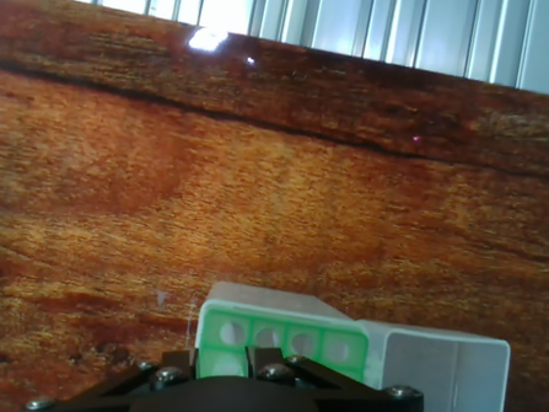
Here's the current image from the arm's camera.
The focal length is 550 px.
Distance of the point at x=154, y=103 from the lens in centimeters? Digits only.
41
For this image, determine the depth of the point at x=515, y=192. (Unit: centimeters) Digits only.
43
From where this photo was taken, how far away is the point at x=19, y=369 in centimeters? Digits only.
40
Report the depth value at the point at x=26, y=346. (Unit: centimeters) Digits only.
40
